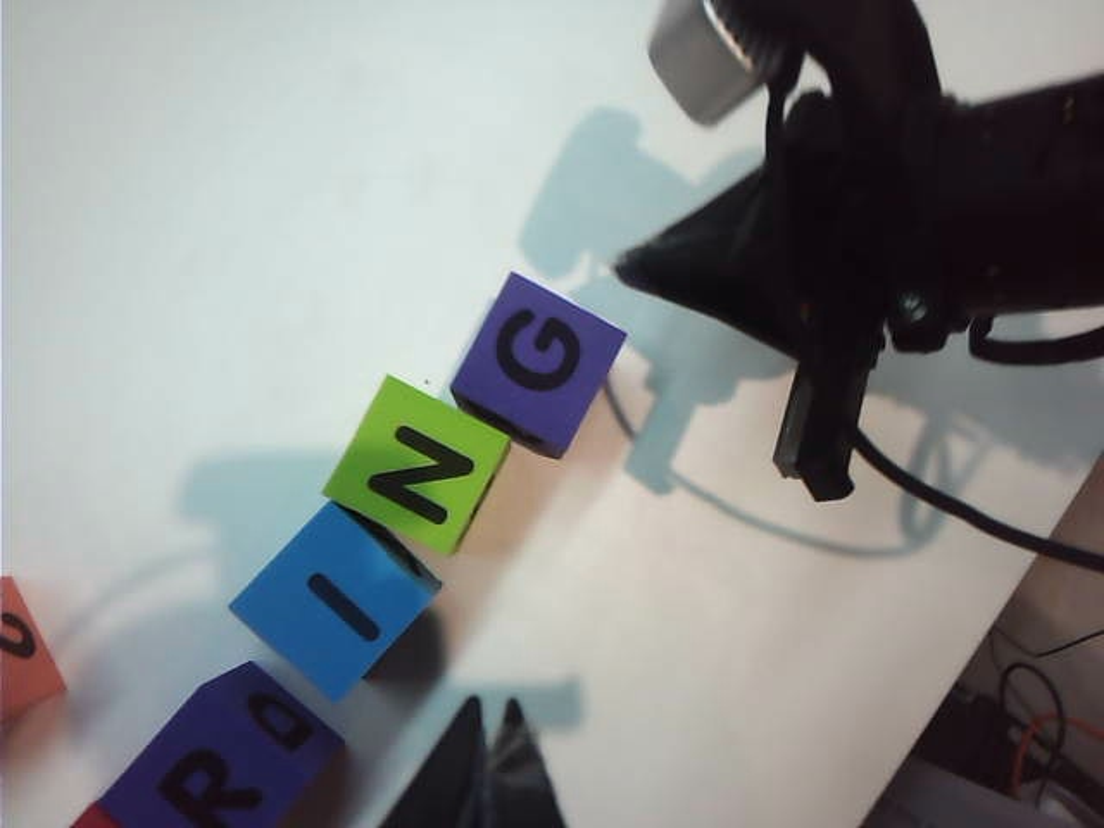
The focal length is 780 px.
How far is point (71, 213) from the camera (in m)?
0.333
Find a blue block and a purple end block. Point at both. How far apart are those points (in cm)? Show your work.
Blue block: at (342, 590), depth ~ 27.5 cm
Purple end block: at (542, 354), depth ~ 29.0 cm
Gap across the image ~ 10.9 cm
Depth gap = 29.0 - 27.5 = 1.5 cm
Straight-line distance = sqrt(gap across the image**2 + depth gap**2) = sqrt(10.9**2 + 1.5**2) = 11.0 cm
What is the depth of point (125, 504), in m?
0.321
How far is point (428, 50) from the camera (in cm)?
35.3
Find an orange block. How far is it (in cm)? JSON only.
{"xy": [28, 671], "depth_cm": 29.3}
